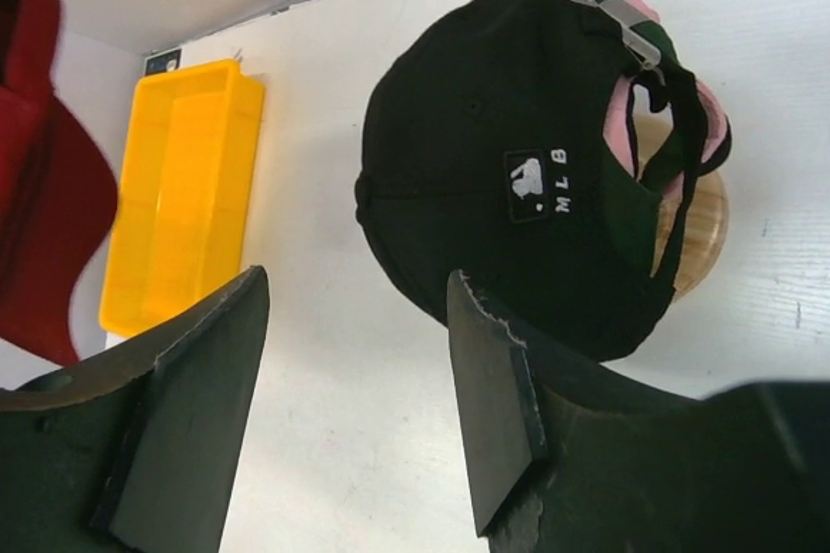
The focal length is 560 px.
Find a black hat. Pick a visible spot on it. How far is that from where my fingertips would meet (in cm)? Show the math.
Where the fingertips would meet: at (356, 280), depth ≈ 14.9 cm
Black hat: at (495, 182), depth ≈ 23.2 cm
Forward = object depth - fingertip depth = 23.2 - 14.9 = 8.3 cm
Right of the fingertips ≈ 5.4 cm
Down from the fingertips ≈ -3.2 cm
Straight-line distance = √(forward² + right² + down²) = √(8.3² + 5.4² + (-3.2)²) = 10.4 cm
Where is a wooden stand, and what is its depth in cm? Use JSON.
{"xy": [702, 232], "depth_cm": 38.0}
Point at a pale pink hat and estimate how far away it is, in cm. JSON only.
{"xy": [619, 110], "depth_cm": 22.8}
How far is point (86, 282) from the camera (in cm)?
93.7
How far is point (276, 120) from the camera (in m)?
0.718
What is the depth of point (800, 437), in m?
0.031
